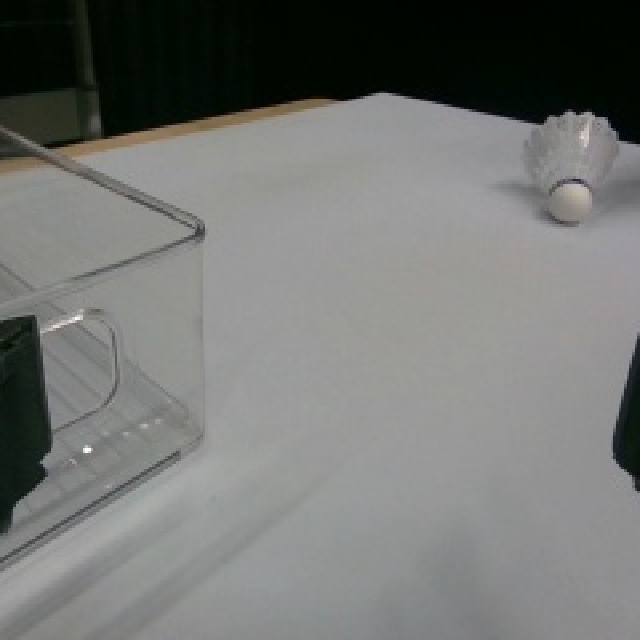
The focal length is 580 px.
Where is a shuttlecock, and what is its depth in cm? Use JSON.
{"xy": [569, 158], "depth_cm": 39.2}
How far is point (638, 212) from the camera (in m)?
0.415
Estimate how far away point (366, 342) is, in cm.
25.9
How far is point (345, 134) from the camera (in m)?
0.546
